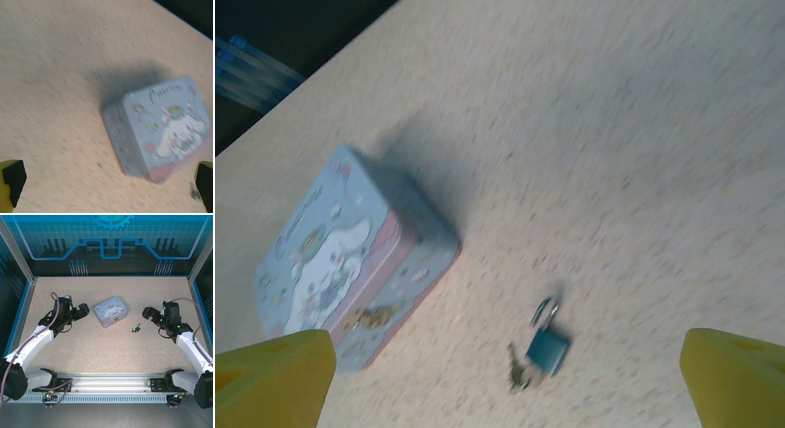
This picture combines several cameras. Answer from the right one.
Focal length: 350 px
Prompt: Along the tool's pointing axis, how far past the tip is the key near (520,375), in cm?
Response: 10.7 cm

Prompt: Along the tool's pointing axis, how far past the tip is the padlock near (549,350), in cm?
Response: 10.3 cm

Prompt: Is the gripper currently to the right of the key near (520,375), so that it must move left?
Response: No

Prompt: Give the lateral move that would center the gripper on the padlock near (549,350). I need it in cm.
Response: 3.1 cm to the right

